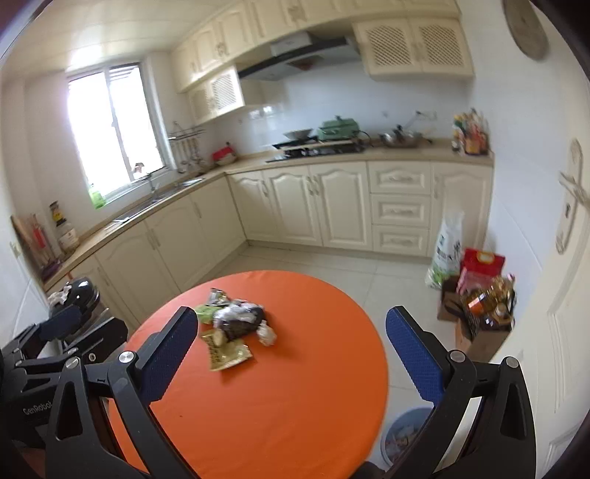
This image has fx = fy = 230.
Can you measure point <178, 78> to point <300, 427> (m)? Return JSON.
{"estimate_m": 2.72}

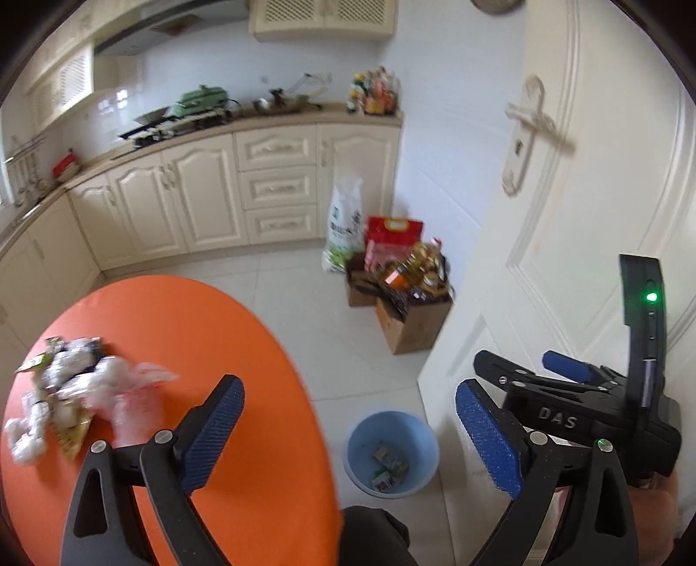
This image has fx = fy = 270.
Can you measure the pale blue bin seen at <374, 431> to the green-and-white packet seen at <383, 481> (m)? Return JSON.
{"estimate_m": 0.18}

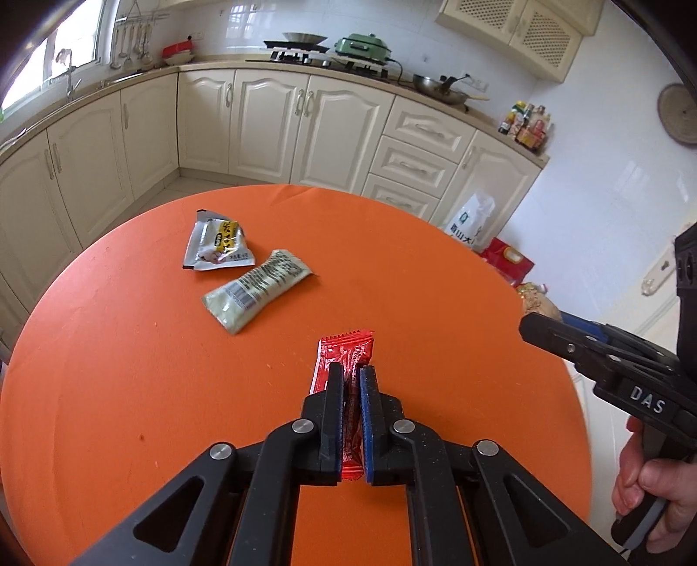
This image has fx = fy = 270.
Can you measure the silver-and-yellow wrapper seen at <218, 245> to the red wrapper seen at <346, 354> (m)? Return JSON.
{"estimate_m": 0.15}

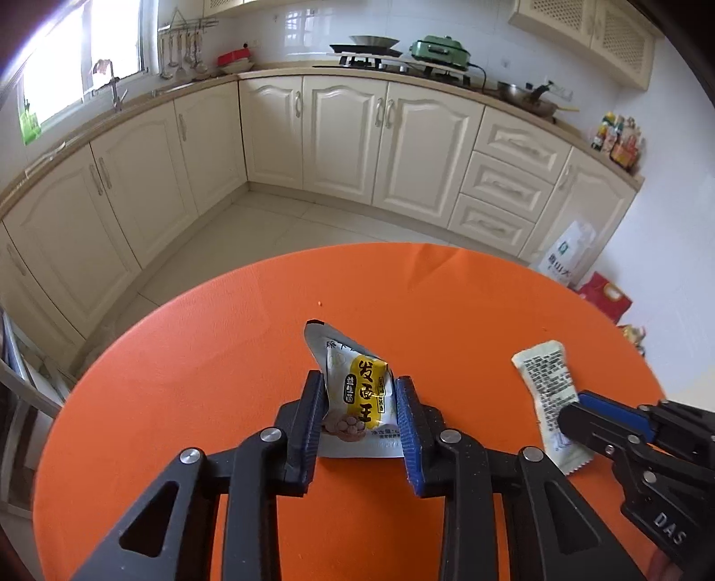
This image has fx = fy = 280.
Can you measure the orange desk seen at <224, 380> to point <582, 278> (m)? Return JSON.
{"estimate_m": 1.18}

